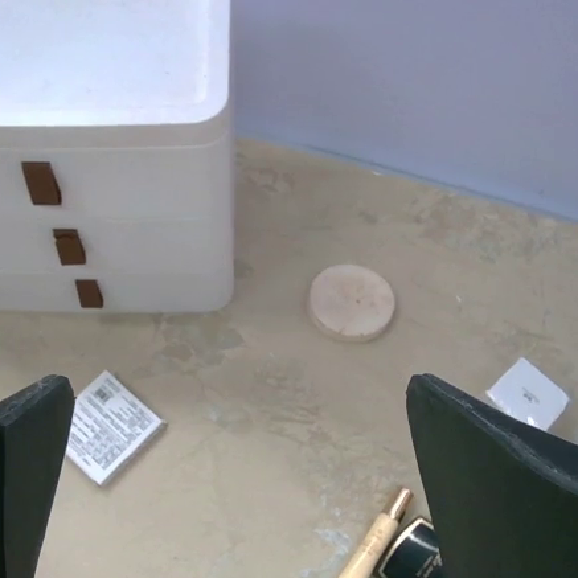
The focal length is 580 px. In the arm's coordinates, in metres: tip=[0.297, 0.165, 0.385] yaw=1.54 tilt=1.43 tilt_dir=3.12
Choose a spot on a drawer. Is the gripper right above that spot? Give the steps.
Drawer: pixel (169, 245)
Where the gripper would land: (248, 575)
Gap right in the picture ≈ -0.066 m
Gap up in the picture ≈ 0.244 m
Picture right, in the arm's axes = (cos(yaw), sin(yaw)) = (cos(1.54), sin(1.54)) = (0.031, 1.000)
Picture up, in the arm's axes = (-sin(yaw), cos(yaw)) = (-1.000, 0.031)
Move = gap right × picture right + gap up × picture up = -0.066 × (0.031, 1.000) + 0.244 × (-1.000, 0.031) = (-0.246, -0.058) m
New position = tip + move = (0.297, 0.165) + (-0.246, -0.058) = (0.051, 0.107) m
Length of the move = √((-0.246)² + (-0.058)²) = 0.253 m
Lined up (within 0.02 m)? 0.253 ≥ 0.02, so no
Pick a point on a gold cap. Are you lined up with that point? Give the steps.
Gold cap: pixel (400, 505)
Where the gripper would land: (248, 575)
Gap right in the picture ≈ 0.129 m
Gap up in the picture ≈ 0.055 m
Picture right, in the arm's axes = (cos(yaw), sin(yaw)) = (cos(1.54), sin(1.54)) = (0.031, 1.000)
Picture up, in the arm's axes = (-sin(yaw), cos(yaw)) = (-1.000, 0.031)
Move = gap right × picture right + gap up × picture up = 0.129 × (0.031, 1.000) + 0.055 × (-1.000, 0.031) = (-0.051, 0.131) m
New position = tip + move = (0.297, 0.165) + (-0.051, 0.131) = (0.246, 0.296) m
Length of the move = √((-0.051)² + 0.131²) = 0.141 m
Lined up (within 0.02 m)? 0.141 ≥ 0.02, so no
